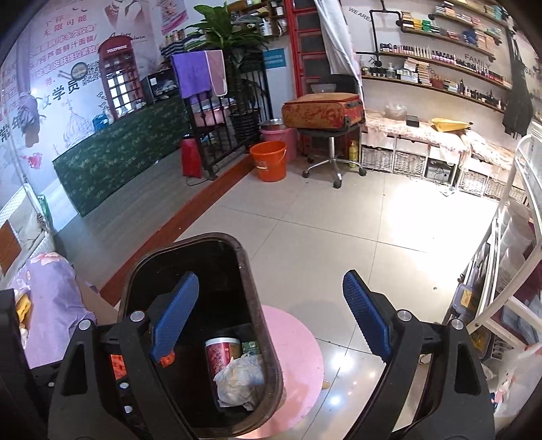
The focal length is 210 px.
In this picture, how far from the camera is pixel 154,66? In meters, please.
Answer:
about 2.078 m
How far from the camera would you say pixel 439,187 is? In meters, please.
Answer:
about 1.274 m
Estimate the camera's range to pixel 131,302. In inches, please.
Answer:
about 9.8 in
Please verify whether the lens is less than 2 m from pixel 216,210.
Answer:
yes
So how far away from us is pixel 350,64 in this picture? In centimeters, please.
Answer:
about 115.3 cm
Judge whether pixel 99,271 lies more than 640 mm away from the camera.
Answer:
yes
